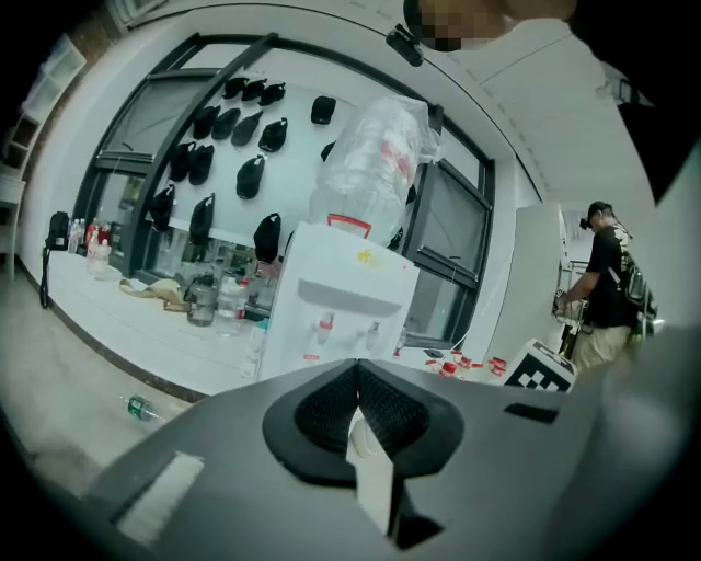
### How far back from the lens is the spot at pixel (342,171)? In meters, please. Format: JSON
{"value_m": 0.352}

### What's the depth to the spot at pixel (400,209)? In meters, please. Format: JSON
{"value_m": 0.393}

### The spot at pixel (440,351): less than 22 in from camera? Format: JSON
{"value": false}

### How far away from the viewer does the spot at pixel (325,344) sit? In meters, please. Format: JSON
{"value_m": 0.344}

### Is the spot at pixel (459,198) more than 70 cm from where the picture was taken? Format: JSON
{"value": true}

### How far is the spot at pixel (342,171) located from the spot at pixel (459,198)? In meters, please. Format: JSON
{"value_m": 1.359}

